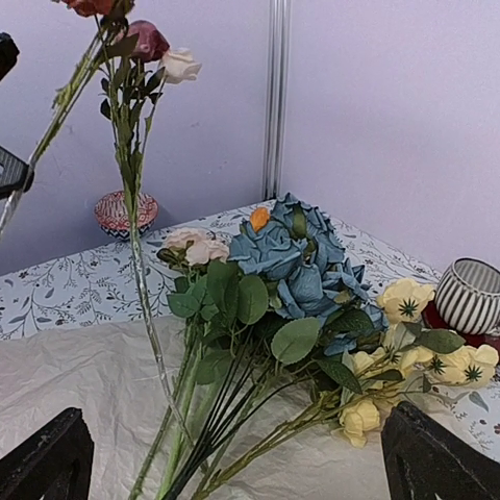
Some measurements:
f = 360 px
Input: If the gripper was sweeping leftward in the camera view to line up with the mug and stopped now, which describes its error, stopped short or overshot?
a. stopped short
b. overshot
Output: b
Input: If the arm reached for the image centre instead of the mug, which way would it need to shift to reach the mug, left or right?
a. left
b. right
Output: b
